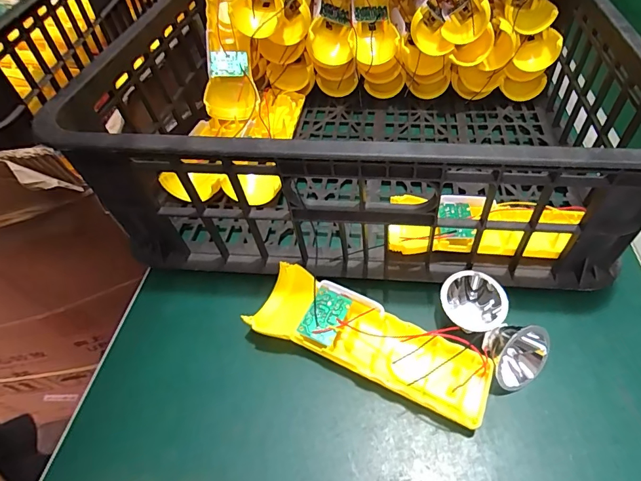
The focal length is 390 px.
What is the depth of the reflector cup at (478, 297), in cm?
27.8
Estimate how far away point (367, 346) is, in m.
0.254
